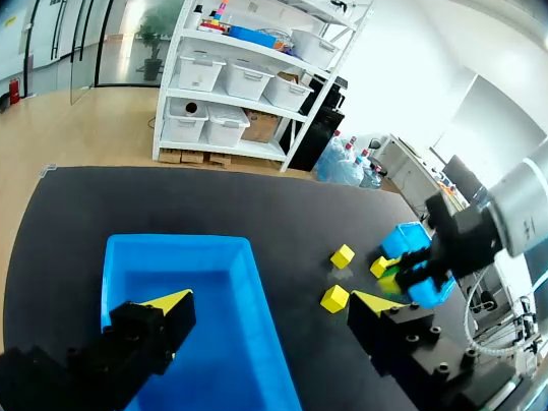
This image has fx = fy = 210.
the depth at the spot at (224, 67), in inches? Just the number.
50.6

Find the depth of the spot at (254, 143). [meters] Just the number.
1.779

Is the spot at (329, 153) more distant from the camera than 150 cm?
Yes

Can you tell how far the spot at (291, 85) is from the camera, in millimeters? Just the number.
1346

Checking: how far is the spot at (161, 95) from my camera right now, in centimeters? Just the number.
109.5

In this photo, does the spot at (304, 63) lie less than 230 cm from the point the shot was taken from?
Yes

